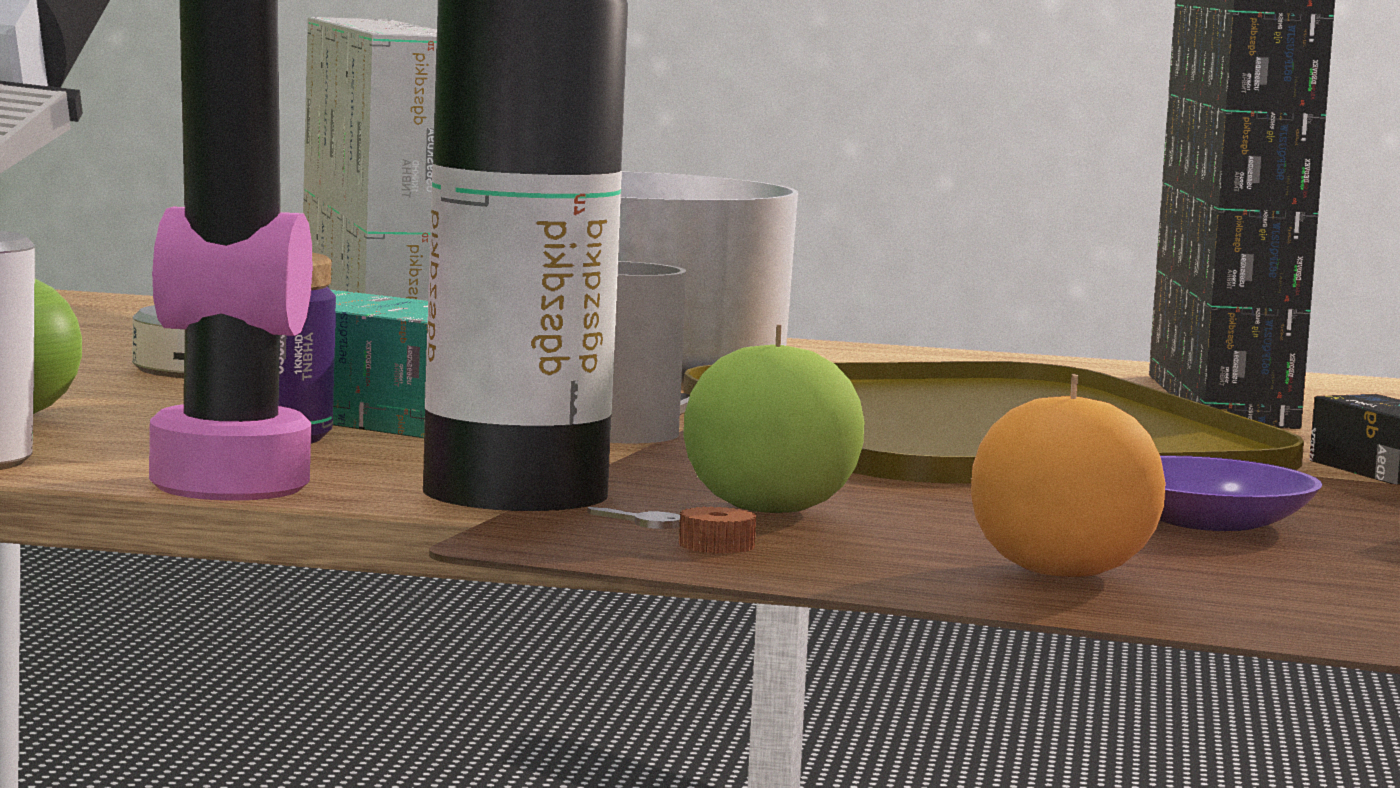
Of point (895, 428) and the key at (641, 518), the one sitting further away is point (895, 428).
Measured from the camera, point (2, 211) is 5.36 m away.
The depth of point (1315, 463) is 1.55 m.
Measured from the camera, the closer of point (1395, 160) and the gear at (717, 530) is the gear at (717, 530).
Point (387, 257) sits deeper in the scene than point (459, 482), by 0.35 m.
With the bowl at (1231, 482) set to zero depth, point (742, 204) sits at 0.31 m.
